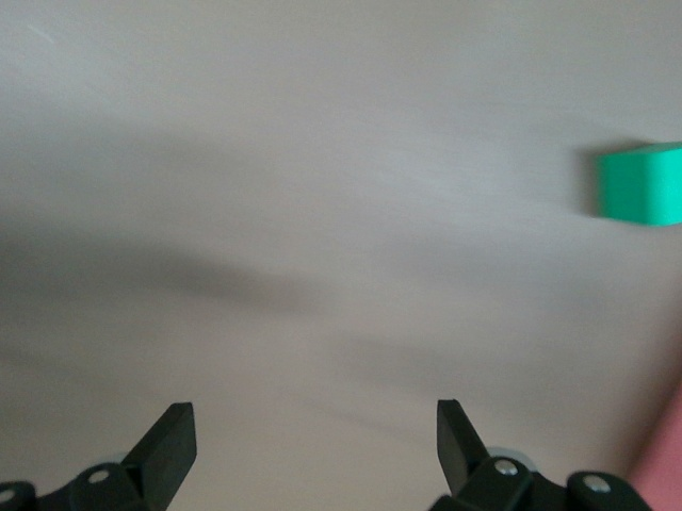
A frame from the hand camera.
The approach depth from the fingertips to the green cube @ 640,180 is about 11 centimeters.
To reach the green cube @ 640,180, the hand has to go right.
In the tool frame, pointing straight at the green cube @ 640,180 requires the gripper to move up.
